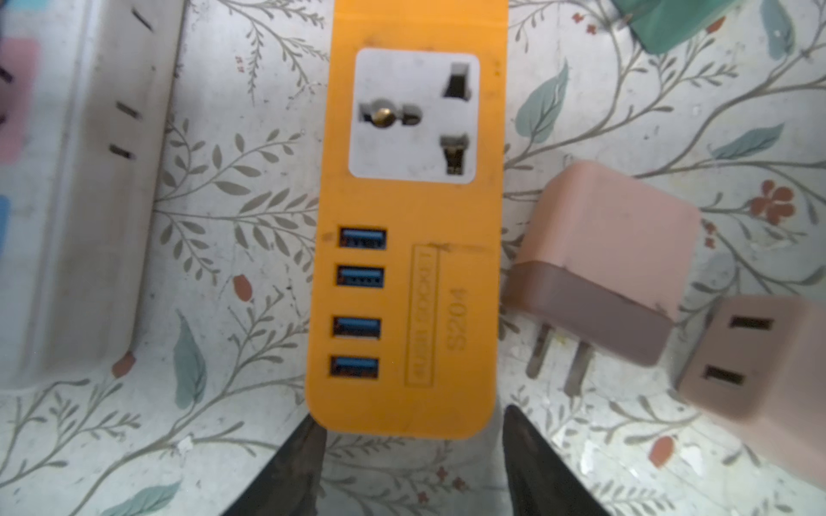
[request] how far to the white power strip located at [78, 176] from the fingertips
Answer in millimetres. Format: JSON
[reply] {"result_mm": 120}
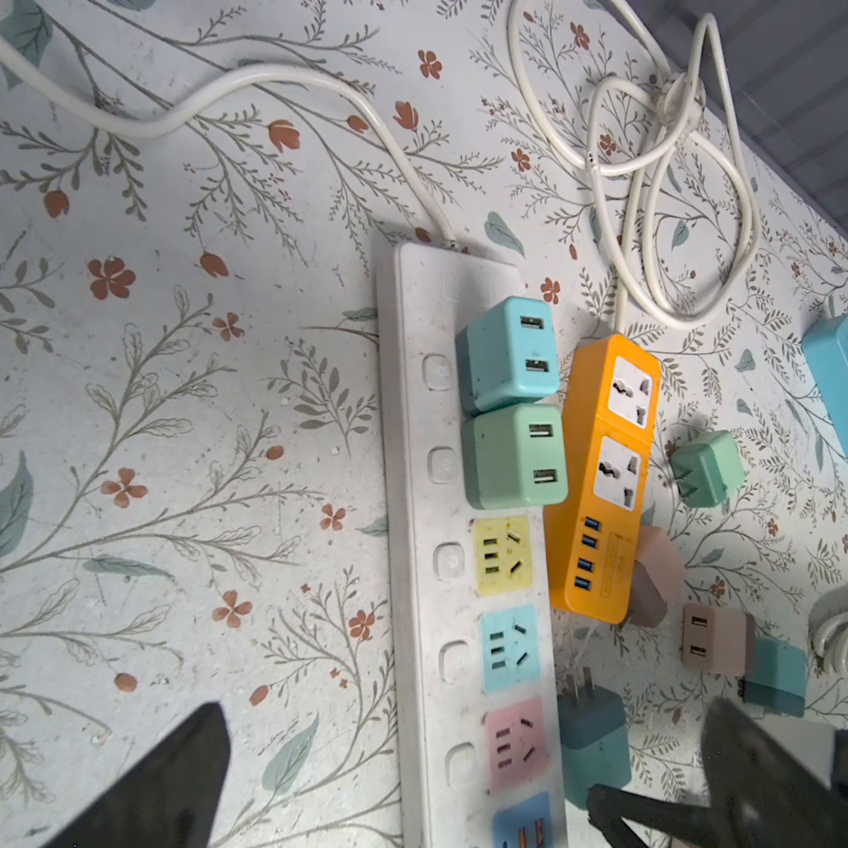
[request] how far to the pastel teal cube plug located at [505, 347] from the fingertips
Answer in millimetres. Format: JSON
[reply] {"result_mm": 146}
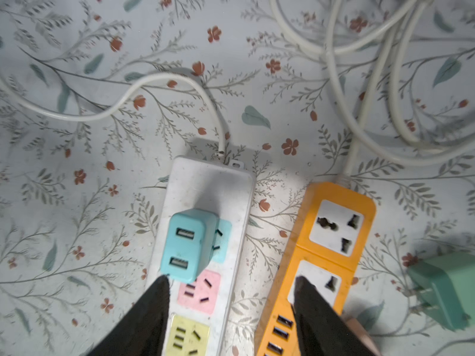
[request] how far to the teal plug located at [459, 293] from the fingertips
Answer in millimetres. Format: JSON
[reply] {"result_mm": 182}
